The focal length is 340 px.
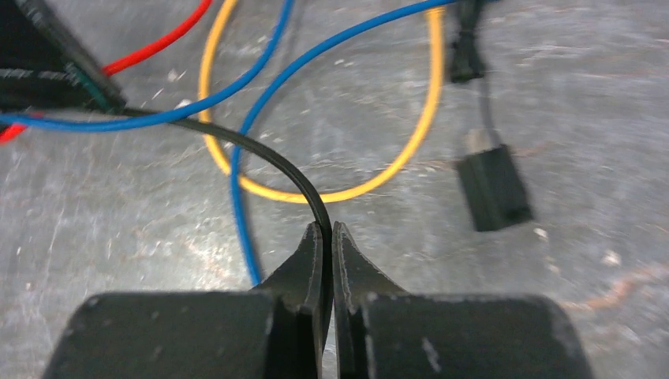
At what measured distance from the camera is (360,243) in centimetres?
23.3

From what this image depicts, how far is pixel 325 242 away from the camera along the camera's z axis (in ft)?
0.385

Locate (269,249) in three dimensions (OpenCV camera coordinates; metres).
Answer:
(-0.044, 0.040, 0.234)

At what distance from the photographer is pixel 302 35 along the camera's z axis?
0.254 metres

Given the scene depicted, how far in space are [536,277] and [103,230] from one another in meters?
0.301

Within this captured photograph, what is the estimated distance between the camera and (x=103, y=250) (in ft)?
0.780

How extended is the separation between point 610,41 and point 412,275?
222mm

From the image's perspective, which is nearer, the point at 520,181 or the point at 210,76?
the point at 520,181

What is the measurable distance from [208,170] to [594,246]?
270mm

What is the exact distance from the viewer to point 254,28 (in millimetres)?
256

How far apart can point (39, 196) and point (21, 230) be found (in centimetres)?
2.7

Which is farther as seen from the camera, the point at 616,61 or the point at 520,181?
the point at 616,61

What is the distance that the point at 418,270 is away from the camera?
0.229 meters

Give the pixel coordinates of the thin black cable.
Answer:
[268, 151]

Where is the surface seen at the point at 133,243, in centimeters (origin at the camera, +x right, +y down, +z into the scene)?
(-14.0, 3.7, 23.8)

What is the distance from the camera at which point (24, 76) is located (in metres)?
0.166

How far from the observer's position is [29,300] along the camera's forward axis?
23.5cm
